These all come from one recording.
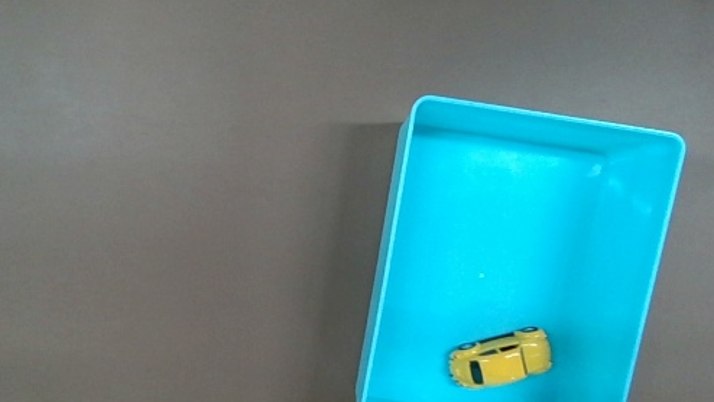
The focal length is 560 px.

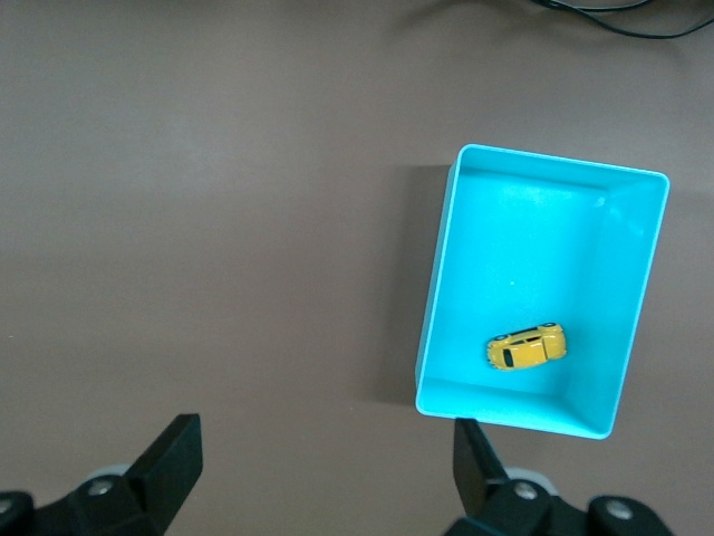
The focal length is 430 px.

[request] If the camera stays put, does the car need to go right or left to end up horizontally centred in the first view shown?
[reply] Left
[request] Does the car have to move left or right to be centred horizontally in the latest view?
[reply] Left
